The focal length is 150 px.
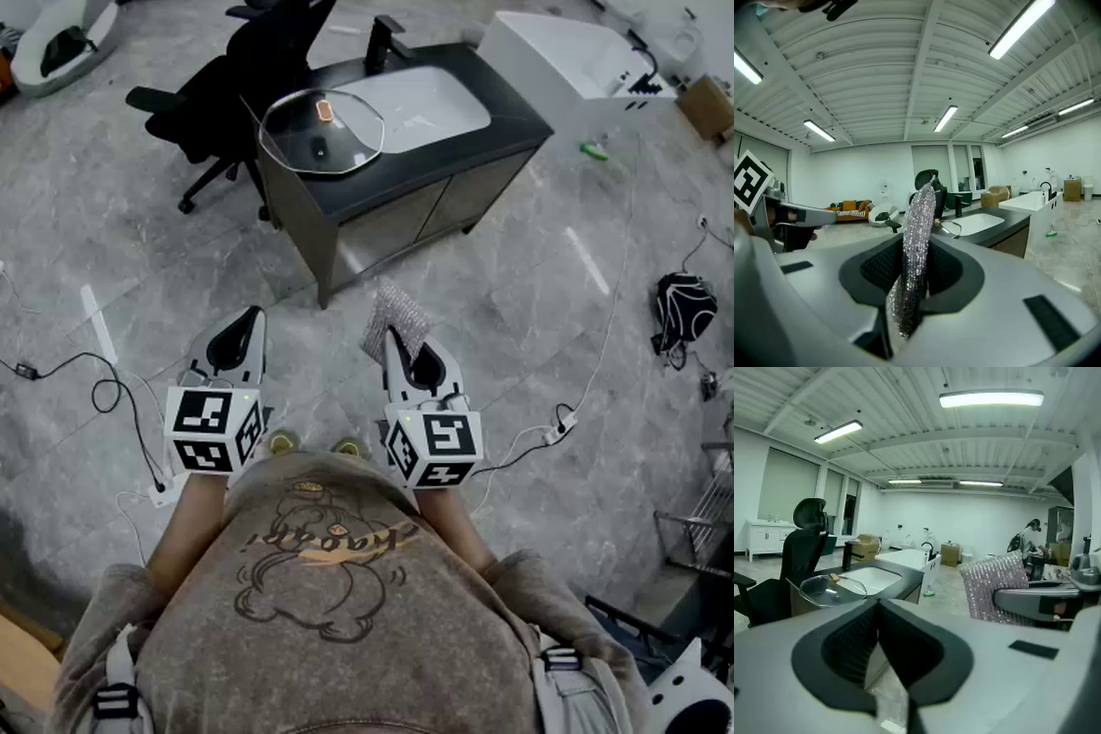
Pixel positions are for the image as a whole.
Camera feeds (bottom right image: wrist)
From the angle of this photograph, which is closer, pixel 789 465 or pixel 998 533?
pixel 789 465

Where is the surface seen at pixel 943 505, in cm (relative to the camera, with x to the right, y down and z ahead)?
(94.6, -153.1, 511.7)

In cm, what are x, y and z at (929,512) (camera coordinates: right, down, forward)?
(46.3, -132.7, 523.0)

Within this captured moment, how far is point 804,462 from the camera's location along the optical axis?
8.959 ft

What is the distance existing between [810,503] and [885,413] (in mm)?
2266

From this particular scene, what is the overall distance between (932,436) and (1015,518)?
3.78 m

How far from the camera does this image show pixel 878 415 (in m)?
1.82

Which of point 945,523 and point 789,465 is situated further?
point 945,523

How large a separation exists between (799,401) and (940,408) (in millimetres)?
2122

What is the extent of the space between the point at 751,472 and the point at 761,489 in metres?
0.46

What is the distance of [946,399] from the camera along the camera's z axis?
1.21 meters

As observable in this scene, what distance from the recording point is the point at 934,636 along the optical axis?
2.79 inches

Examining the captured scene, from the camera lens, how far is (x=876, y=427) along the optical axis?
2.16 metres

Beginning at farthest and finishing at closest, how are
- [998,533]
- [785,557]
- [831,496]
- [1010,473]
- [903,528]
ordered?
1. [903,528]
2. [998,533]
3. [831,496]
4. [1010,473]
5. [785,557]

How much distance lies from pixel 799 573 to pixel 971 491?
516.3 cm

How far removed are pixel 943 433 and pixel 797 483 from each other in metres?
3.65

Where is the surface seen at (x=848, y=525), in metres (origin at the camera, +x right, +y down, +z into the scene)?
(-2.387, -0.855, 4.779)

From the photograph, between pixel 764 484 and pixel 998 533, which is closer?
pixel 764 484

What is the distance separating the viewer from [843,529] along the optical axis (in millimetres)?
4678

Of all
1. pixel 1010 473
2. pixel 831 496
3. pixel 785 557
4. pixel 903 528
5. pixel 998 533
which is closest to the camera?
pixel 785 557

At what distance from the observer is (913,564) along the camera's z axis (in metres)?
2.12

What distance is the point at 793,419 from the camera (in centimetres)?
147.4

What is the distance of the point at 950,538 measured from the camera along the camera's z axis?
5.22 m
